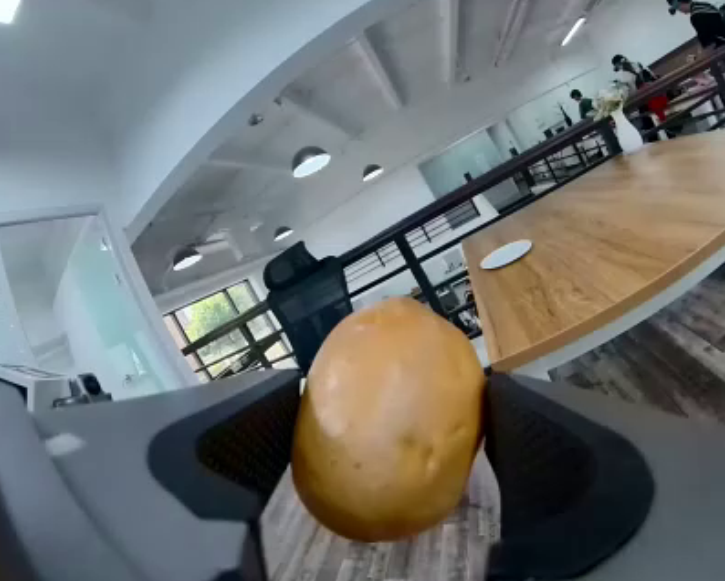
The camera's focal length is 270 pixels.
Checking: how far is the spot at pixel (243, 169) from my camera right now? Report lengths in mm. 4973
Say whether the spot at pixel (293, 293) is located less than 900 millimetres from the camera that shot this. No.
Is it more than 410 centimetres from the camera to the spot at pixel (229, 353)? Yes.
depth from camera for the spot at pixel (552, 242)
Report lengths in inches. 23.4
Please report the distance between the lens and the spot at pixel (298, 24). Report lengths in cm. 113.9
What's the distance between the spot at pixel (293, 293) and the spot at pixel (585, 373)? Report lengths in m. 1.482
